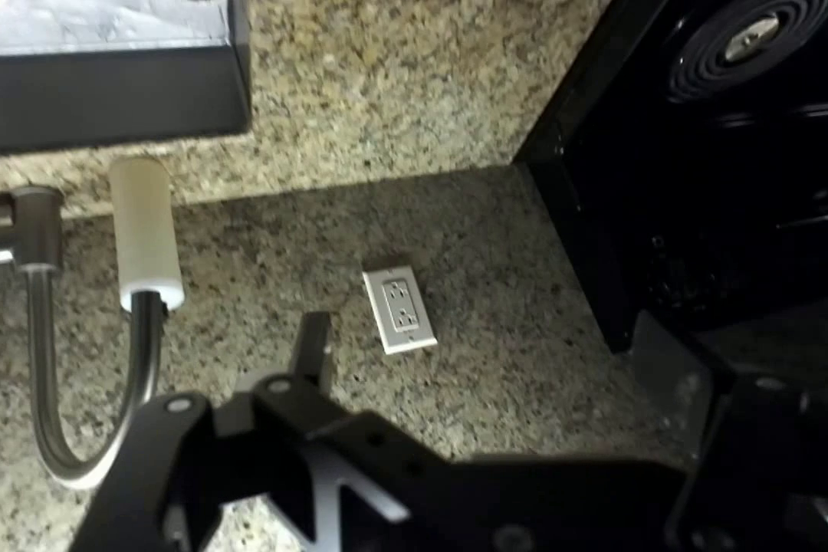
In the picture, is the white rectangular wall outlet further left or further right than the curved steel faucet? right
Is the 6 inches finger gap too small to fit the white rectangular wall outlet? no
